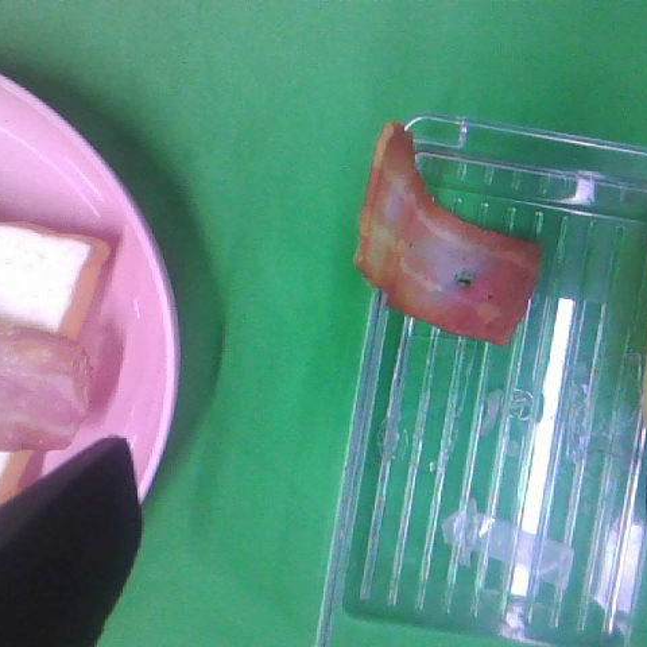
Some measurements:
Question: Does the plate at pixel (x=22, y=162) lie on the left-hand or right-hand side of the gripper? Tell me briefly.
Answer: It's left for the plate at pixel (x=22, y=162).

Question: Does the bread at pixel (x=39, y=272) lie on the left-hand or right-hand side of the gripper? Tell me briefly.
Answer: It's left for the bread at pixel (x=39, y=272).

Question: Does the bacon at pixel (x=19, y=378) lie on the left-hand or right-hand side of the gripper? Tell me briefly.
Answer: It's left for the bacon at pixel (x=19, y=378).

